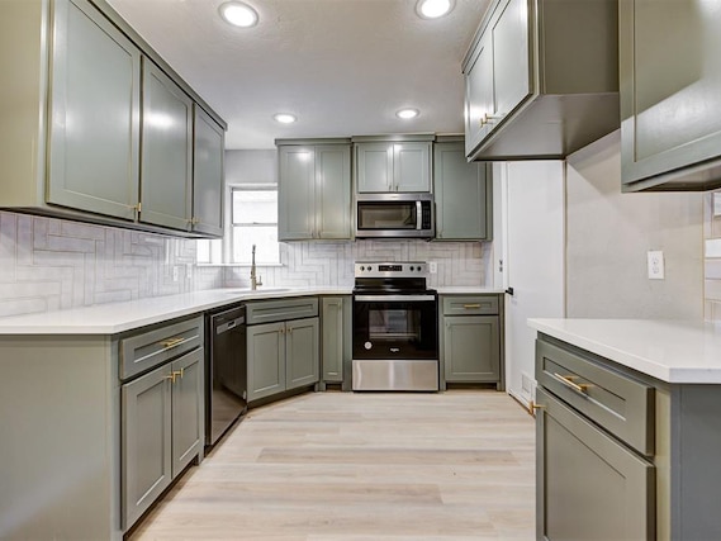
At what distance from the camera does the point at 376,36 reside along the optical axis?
215cm

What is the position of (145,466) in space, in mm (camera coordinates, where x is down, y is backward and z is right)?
(797, -1583, -875)

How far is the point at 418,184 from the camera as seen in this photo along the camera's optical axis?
3.68 m

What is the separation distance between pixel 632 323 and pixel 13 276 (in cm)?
239

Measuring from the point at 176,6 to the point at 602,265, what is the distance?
241 centimetres

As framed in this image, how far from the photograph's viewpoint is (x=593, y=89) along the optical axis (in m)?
1.36

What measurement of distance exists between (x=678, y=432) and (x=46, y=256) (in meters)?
2.31

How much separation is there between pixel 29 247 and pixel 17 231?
91 mm

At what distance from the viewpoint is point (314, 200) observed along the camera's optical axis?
376cm

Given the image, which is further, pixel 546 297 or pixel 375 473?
pixel 546 297

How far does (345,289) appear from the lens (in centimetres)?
357

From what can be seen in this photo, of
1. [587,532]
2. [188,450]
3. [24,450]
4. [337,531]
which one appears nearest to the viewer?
[587,532]

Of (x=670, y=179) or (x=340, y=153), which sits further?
(x=340, y=153)

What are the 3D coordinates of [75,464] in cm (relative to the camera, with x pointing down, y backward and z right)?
(69, -138, -101)

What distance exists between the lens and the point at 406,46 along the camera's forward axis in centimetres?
224

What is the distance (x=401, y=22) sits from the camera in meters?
2.03

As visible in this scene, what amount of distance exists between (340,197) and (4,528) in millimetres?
3072

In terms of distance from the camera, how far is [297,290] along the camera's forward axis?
11.2 ft

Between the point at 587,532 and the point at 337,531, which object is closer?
the point at 587,532

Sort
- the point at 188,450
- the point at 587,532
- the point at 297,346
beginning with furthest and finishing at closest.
the point at 297,346 → the point at 188,450 → the point at 587,532

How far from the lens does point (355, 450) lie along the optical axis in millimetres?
2308

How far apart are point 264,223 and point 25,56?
2754mm

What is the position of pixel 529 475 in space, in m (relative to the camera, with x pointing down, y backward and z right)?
(1.05, -2.03, 0.86)
